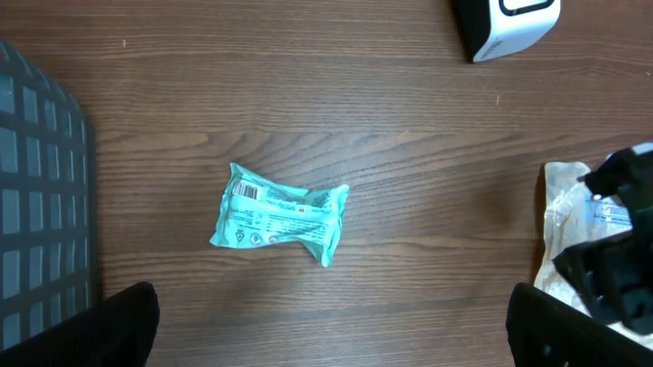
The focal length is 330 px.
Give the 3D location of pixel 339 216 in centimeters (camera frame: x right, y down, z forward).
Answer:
(1.1, 3.2, 33.1)

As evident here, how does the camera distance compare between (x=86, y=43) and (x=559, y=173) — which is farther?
(x=559, y=173)

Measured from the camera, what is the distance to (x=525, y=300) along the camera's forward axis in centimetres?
8.4

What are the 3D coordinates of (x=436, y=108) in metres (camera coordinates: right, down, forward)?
(0.129, -0.091, 0.395)

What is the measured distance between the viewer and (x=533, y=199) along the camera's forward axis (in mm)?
407

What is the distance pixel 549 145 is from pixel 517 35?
14.5 centimetres

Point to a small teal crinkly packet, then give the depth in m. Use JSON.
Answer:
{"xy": [281, 213], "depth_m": 0.327}

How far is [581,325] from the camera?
6.8cm

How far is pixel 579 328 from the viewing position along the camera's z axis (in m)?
0.067

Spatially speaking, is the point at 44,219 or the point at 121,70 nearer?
the point at 44,219

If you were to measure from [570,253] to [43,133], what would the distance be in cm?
42.4

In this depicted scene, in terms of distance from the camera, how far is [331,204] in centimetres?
33.2

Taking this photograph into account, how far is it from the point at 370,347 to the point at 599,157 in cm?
37.8

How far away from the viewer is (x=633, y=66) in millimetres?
446

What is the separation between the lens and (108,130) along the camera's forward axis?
13.24 inches

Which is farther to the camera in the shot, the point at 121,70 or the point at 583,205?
the point at 583,205

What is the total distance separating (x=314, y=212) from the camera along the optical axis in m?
0.328

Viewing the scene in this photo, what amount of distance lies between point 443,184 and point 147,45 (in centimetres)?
36.1
